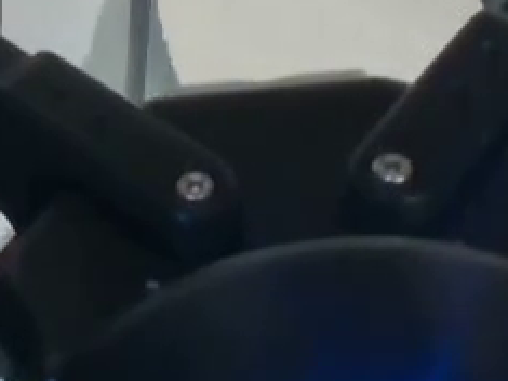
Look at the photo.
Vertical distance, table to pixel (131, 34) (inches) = 0
